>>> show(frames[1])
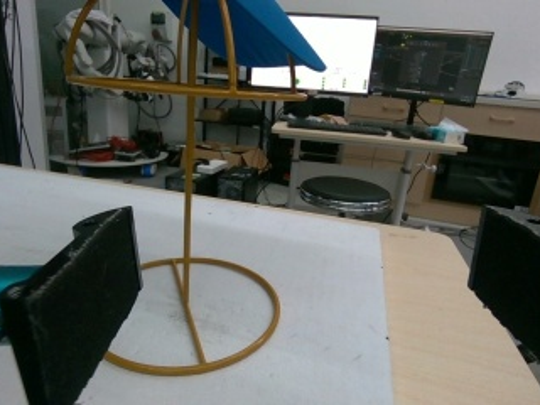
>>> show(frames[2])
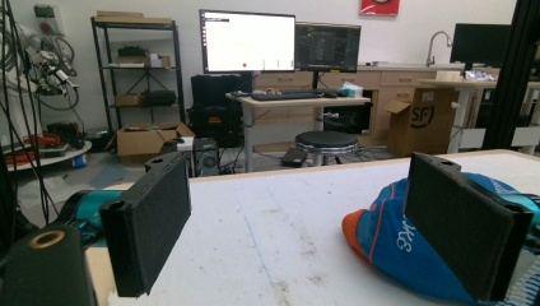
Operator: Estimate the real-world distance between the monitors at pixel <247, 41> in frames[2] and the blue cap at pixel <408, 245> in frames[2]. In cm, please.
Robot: 168.5 centimetres.
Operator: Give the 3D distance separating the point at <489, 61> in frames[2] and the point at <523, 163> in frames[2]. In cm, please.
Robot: 271.1 centimetres.
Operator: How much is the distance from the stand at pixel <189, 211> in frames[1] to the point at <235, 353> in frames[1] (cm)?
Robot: 10.6 centimetres.
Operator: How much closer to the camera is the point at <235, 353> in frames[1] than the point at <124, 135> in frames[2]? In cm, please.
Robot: 203.4 centimetres.
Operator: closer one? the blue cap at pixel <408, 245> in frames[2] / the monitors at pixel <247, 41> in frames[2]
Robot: The blue cap.
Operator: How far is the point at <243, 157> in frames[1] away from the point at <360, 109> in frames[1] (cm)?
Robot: 90.3 centimetres.
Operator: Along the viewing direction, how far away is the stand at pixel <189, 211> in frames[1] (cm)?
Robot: 27.1 centimetres.
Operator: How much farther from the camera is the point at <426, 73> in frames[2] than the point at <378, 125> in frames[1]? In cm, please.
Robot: 108.9 centimetres.
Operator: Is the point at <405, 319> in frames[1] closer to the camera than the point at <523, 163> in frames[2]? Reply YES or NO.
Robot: YES.
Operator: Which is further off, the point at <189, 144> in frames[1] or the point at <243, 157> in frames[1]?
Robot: The point at <243, 157> in frames[1].
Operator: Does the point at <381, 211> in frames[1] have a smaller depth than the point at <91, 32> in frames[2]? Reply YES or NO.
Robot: YES.
